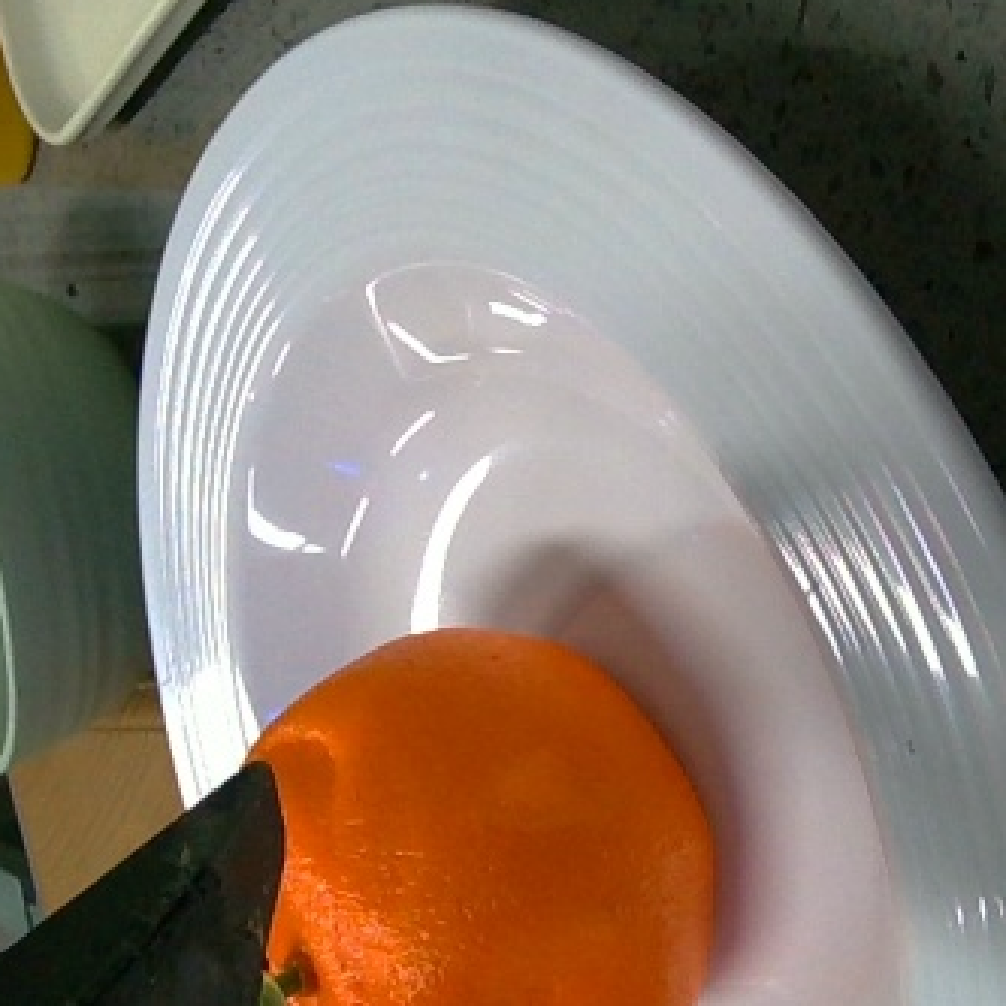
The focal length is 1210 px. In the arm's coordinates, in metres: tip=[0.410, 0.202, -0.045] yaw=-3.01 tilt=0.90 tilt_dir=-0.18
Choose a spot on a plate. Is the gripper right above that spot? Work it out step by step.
Plate: at (512, 357)
Where the gripper would land: (894, 732)
Error right in the picture ≈ -0.085 m
Error up in the picture ≈ 0.023 m
Picture right, in the arm's axes = (cos(yaw), sin(yaw)) = (cos(-3.01), sin(-3.01)) = (-0.991, -0.131)
Picture up, in the arm's axes = (-sin(yaw), cos(yaw)) = (0.131, -0.991)
Move = error right · picture right + error up · picture up = -0.085 · (-0.991, -0.131) + 0.023 · (0.131, -0.991) = (0.087, -0.012) m
Goal = tip + move = (0.410, 0.202) + (0.087, -0.012) = (0.497, 0.190) m
Distance to move = √(0.087² + (-0.012)²) = 0.088 m
Lined up (within 0.02 m)? 0.088 ≥ 0.02, so no
